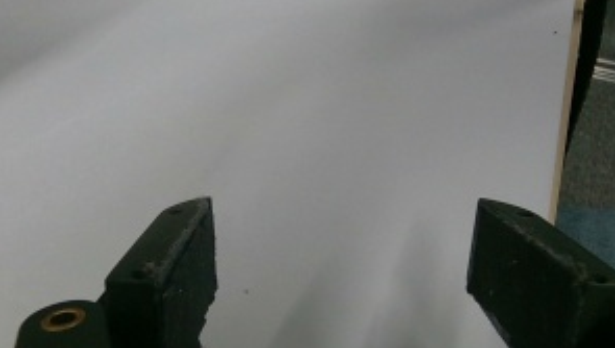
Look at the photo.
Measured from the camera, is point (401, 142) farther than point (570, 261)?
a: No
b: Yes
b
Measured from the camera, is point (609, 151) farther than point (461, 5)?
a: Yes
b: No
a
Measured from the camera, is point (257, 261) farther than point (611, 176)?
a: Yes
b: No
b
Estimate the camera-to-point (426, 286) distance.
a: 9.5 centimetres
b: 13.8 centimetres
b
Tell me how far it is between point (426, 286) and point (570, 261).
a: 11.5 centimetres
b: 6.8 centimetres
b
